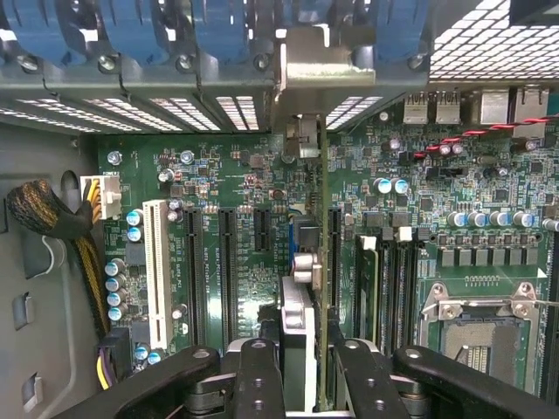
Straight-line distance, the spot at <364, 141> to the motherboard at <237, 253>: 0.100 m.
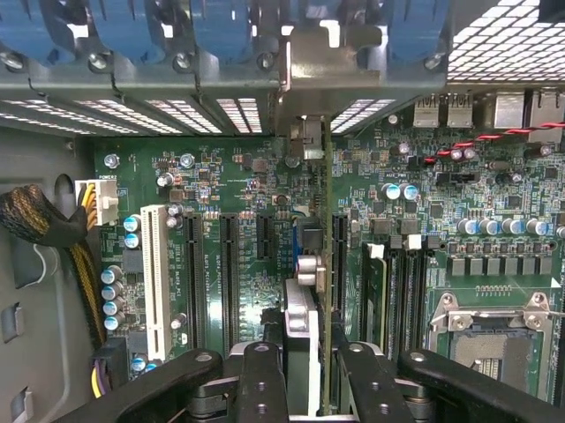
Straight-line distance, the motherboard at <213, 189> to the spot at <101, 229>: 0.068 m.
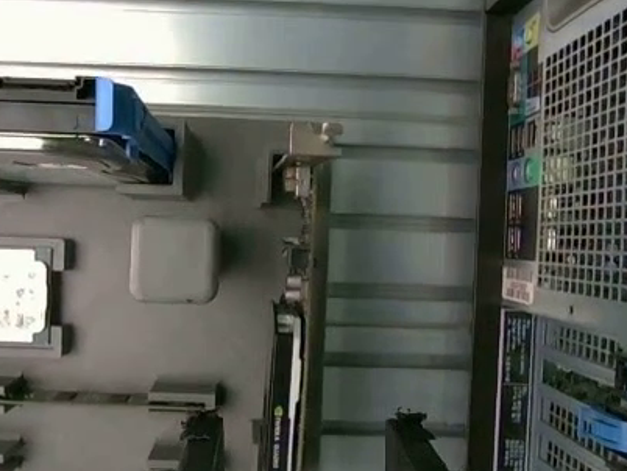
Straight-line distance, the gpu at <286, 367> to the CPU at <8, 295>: 0.159 m.
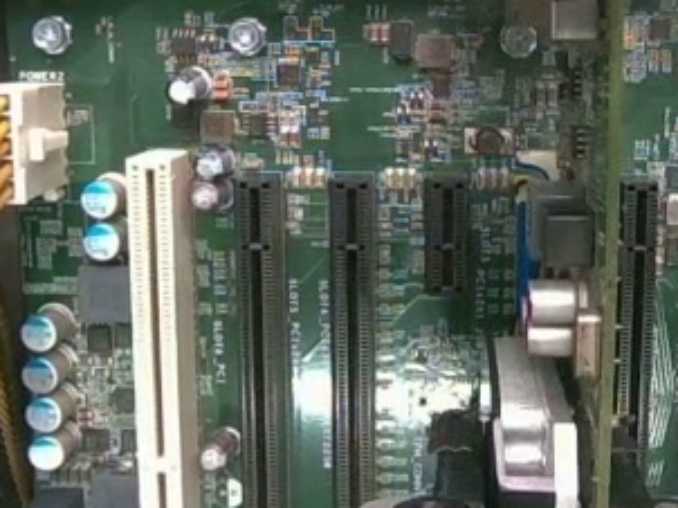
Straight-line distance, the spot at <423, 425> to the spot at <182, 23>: 0.104 m.
